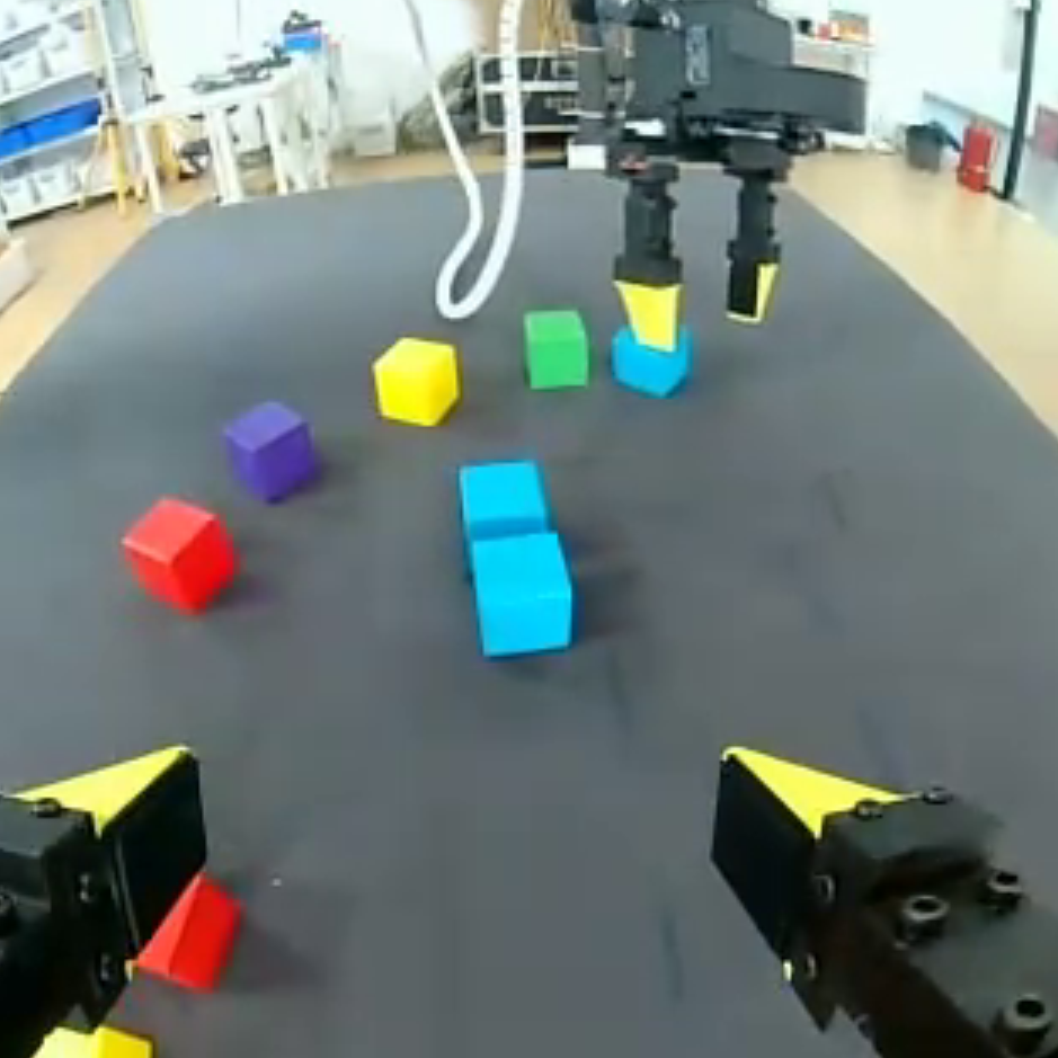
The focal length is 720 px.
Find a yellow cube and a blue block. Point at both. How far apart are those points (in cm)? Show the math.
Yellow cube: pixel (414, 380), depth ~ 33.7 cm
Blue block: pixel (518, 576), depth ~ 23.6 cm
Offset in the image plane ~ 9.5 cm
Depth offset = 33.7 - 23.6 = 10.1 cm
Total distance = sqrt(offset in the image plane**2 + depth offset**2) = sqrt(9.5**2 + 10.1**2) = 13.9 cm
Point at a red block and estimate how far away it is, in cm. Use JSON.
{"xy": [180, 552], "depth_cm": 25.2}
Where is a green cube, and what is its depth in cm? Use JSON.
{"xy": [556, 346], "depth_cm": 35.9}
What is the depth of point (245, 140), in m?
3.407
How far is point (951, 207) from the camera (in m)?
2.909
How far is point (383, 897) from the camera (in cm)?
18.2
